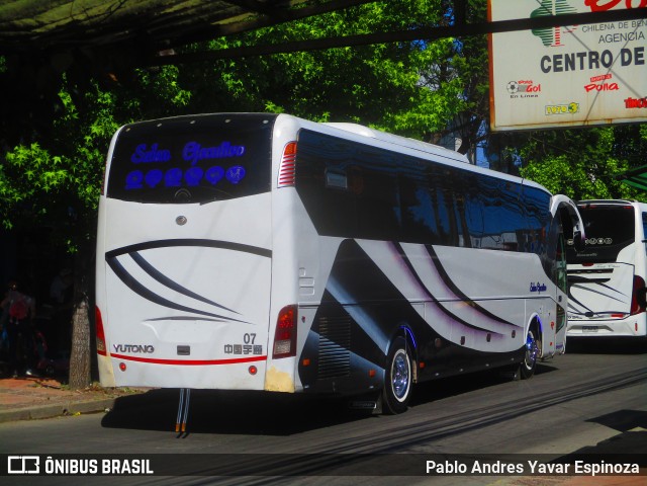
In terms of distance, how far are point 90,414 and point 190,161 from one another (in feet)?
14.6

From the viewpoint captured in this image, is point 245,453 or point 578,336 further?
point 578,336

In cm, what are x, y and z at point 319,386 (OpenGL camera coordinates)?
(-4, -164, -1141)

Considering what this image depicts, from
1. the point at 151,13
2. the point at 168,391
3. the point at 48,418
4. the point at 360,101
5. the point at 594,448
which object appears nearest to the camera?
the point at 151,13

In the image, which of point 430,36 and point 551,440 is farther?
point 551,440

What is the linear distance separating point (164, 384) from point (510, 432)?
401 centimetres

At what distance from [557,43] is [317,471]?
12698 mm

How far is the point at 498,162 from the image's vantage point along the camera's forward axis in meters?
35.9

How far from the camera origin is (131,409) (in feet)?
47.1

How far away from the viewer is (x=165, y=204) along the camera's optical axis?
11.6 metres

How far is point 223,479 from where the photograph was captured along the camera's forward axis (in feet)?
28.5

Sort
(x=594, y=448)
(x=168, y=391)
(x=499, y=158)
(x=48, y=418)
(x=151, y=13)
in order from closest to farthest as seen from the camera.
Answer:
(x=151, y=13), (x=594, y=448), (x=48, y=418), (x=168, y=391), (x=499, y=158)

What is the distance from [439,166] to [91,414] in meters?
6.26

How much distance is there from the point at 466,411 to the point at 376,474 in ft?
16.3

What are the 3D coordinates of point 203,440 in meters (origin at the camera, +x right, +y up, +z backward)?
(-1.34, -2.21, -11.12)

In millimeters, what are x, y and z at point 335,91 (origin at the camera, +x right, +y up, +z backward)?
(240, 3126, -20547)

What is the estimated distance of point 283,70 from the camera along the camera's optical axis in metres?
17.8

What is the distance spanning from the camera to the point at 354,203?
1239cm

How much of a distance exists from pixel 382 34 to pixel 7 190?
943 cm

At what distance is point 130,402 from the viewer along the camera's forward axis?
1466cm

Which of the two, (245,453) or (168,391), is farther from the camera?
(168,391)

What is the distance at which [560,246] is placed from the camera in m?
20.6

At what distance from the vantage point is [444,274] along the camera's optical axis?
48.9 ft
